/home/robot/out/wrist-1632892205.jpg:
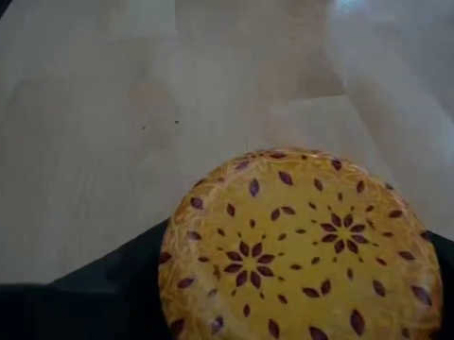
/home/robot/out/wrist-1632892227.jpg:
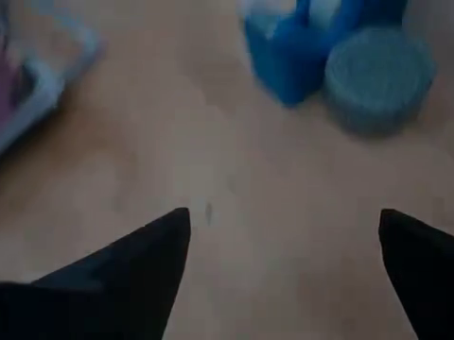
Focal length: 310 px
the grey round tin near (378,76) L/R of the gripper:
right
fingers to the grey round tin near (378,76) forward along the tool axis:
10 cm
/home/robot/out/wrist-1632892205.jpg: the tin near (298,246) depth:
7 cm
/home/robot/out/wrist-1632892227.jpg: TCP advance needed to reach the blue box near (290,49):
11 cm
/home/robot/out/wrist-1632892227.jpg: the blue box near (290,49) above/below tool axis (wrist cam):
up 6 cm
